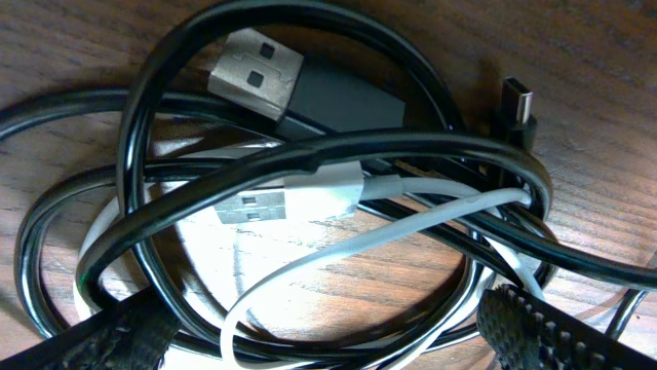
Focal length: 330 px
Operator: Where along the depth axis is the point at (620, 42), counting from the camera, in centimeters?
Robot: 7.9
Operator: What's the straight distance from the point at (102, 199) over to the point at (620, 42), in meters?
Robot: 0.129
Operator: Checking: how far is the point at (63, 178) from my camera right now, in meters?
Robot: 0.075
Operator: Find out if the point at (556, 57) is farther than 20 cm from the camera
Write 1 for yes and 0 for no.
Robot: 0
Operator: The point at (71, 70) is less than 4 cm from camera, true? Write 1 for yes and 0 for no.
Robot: 0
